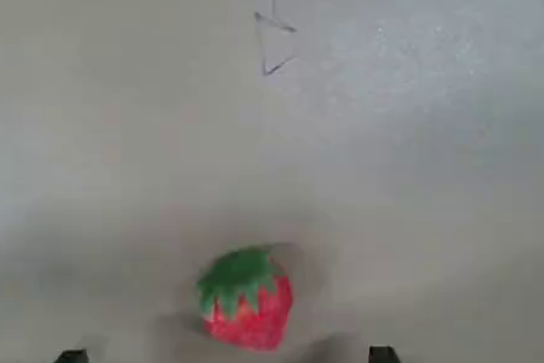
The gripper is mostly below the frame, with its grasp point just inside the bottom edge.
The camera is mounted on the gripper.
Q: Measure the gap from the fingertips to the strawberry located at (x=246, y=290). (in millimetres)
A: 22 millimetres
